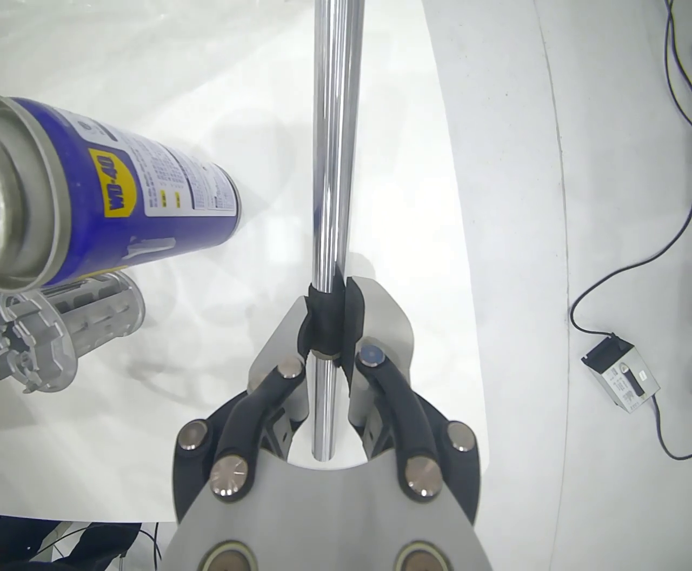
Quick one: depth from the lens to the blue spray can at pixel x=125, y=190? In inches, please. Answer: 2.6 inches.
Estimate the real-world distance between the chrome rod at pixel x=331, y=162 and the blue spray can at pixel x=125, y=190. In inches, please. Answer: 2.4 inches.
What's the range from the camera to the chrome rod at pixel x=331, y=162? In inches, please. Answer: 3.5 inches.
